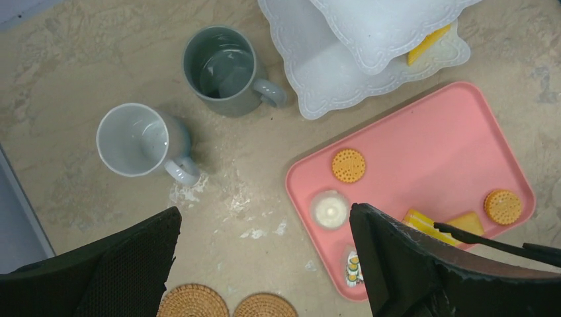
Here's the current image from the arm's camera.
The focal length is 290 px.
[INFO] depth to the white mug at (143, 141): 16 inches
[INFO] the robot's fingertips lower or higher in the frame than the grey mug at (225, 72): lower
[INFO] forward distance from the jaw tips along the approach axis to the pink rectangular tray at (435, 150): 8 inches
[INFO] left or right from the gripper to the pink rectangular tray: right
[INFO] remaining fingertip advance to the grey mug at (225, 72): 11 inches
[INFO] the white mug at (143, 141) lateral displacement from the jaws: 8 inches to the left
